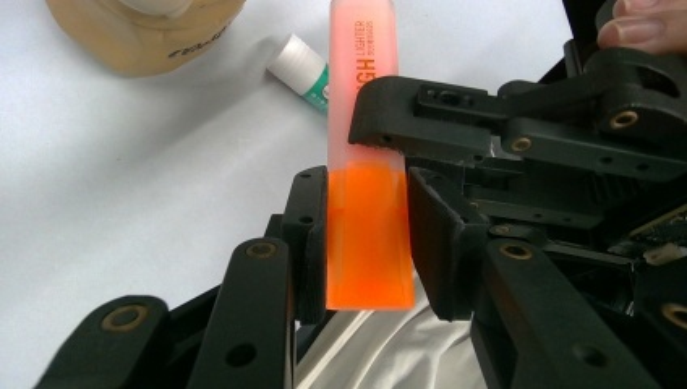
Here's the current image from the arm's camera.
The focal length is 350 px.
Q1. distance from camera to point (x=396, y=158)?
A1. 10.1 cm

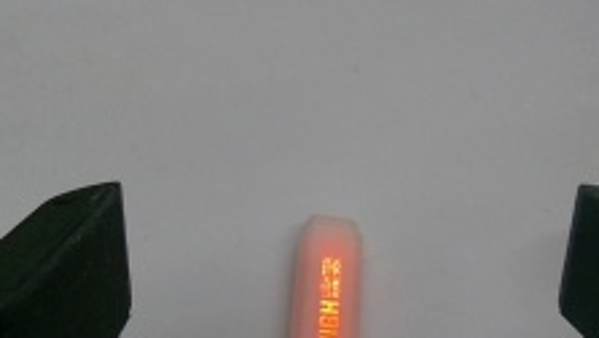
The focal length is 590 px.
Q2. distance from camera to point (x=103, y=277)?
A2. 8.7 cm

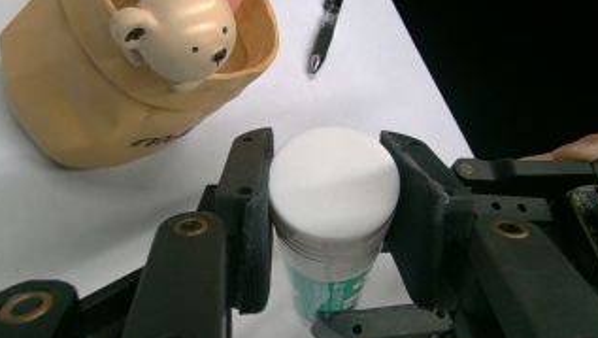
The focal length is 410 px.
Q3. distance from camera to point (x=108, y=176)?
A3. 17.8 cm

